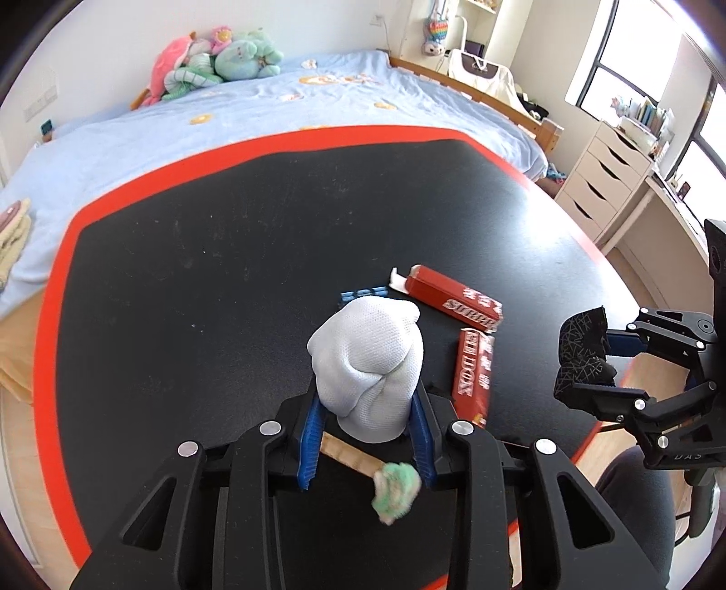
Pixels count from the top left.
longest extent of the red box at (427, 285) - 98 millimeters
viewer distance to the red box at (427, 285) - 209 millimeters
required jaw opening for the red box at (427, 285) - 27 millimeters
